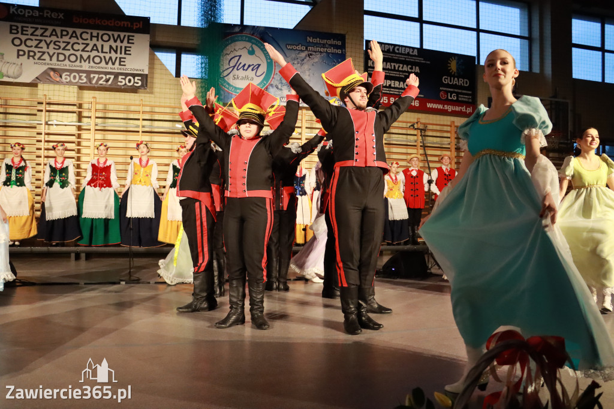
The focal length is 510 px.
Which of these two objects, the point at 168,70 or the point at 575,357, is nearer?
the point at 575,357

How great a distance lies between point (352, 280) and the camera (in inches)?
126

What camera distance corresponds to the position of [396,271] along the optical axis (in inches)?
246

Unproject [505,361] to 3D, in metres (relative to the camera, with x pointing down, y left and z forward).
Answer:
(0.45, -0.56, 1.44)

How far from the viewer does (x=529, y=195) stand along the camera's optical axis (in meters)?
1.94

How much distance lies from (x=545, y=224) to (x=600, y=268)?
246cm

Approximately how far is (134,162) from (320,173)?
451 cm

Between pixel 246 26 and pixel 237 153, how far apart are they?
6853mm

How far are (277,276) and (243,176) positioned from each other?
1.98m

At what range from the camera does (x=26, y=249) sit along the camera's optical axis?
605cm

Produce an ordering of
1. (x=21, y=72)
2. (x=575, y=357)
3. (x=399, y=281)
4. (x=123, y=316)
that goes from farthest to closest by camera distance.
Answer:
(x=21, y=72) → (x=399, y=281) → (x=123, y=316) → (x=575, y=357)

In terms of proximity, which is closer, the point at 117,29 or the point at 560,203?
the point at 560,203

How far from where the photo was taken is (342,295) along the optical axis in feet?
10.6

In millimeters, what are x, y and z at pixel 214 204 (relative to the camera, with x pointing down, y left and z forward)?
(2, 756, 4125)

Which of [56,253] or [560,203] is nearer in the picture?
[560,203]

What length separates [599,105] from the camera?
12.2m

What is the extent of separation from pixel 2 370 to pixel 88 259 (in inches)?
258

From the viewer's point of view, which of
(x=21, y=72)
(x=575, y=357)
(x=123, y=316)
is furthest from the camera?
(x=21, y=72)

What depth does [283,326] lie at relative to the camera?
3355 mm

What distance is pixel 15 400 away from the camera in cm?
195

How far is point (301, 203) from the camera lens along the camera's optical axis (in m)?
8.61

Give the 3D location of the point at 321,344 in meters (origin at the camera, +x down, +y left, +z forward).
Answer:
(0.80, -0.08, 2.87)

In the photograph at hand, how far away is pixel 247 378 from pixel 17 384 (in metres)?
0.97
